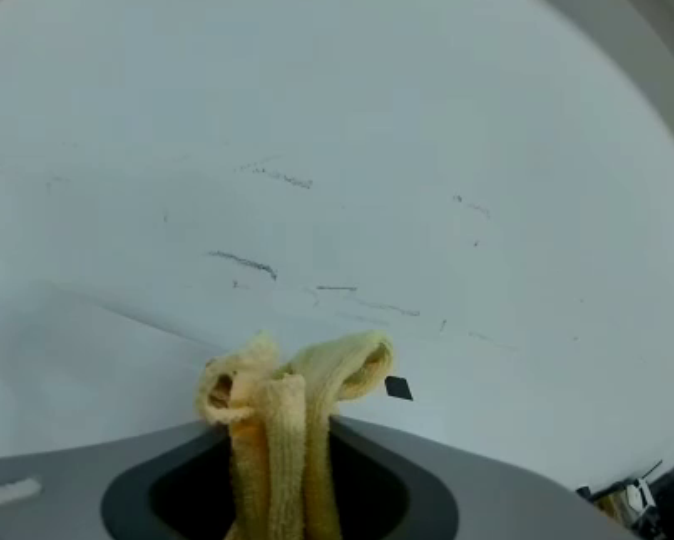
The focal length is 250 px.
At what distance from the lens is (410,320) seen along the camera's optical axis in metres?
0.29

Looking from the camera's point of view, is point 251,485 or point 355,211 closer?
point 251,485

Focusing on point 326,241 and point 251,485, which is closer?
point 251,485

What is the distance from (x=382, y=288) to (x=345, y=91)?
18.9 cm

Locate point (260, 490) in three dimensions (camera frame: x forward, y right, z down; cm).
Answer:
(7.0, -2.5, 8.2)

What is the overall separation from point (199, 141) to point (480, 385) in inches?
18.42

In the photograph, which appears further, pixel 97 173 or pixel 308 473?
pixel 97 173

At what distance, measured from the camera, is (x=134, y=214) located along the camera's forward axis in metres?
0.23

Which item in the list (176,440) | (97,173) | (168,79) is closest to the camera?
(176,440)

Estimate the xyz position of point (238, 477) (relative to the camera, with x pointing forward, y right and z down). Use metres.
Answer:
(0.071, -0.034, 0.078)

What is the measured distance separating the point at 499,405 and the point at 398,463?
16.58 inches

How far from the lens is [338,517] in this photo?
2.93 inches

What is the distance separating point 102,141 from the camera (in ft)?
0.63

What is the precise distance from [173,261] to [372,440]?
28.2 cm

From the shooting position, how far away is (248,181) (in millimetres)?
223

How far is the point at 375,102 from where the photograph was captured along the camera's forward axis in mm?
196

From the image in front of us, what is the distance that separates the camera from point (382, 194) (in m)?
0.23

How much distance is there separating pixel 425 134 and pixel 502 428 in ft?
1.66

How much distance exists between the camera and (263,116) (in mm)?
198

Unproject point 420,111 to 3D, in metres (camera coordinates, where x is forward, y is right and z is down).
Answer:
(0.198, 0.074, -0.133)

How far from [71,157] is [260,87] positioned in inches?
10.06

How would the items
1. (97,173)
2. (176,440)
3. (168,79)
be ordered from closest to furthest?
1. (176,440)
2. (168,79)
3. (97,173)

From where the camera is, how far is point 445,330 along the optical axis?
29.4 cm
